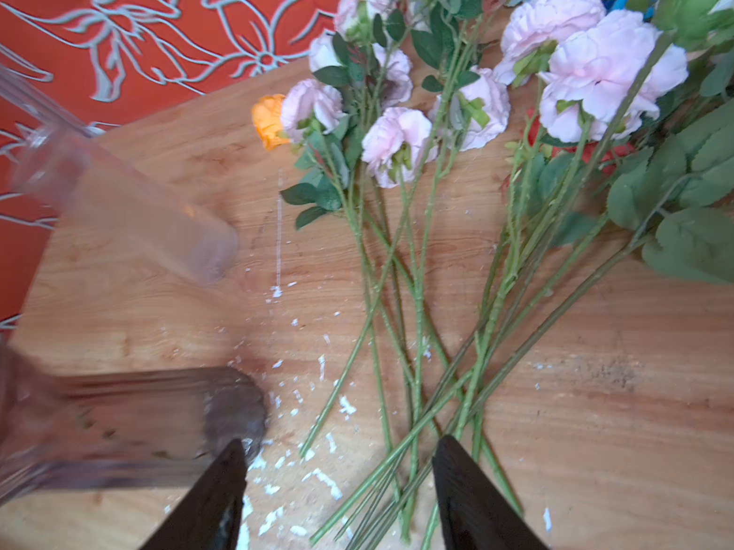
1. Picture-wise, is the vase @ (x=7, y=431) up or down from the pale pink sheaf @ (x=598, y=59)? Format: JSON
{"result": "down"}
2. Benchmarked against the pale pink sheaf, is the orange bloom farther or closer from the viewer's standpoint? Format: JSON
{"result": "farther"}
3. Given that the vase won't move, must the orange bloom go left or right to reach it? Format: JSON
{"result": "left"}
